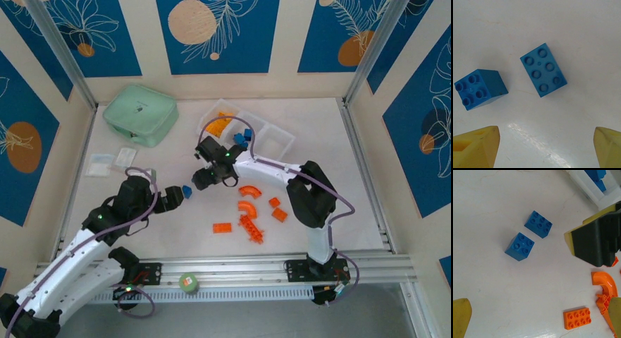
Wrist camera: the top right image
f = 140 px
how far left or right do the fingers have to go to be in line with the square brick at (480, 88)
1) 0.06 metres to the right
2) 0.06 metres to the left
2
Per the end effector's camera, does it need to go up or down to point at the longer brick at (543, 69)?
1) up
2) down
1
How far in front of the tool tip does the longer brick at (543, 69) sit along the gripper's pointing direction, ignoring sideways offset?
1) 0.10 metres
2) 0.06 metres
2
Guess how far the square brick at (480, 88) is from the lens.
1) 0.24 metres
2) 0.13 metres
2
